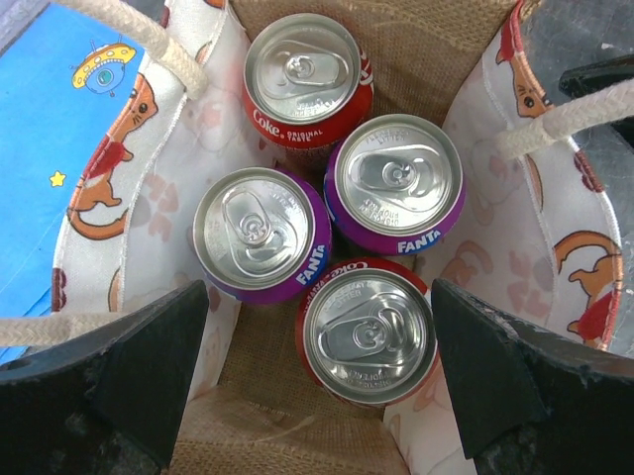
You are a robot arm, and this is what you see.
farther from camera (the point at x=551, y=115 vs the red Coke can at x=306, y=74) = the red Coke can at x=306, y=74
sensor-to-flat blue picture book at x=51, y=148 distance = 29.9 centimeters
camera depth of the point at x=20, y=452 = 6.1 centimeters
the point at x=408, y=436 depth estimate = 19.9 centimeters
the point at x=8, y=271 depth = 28.7 centimeters
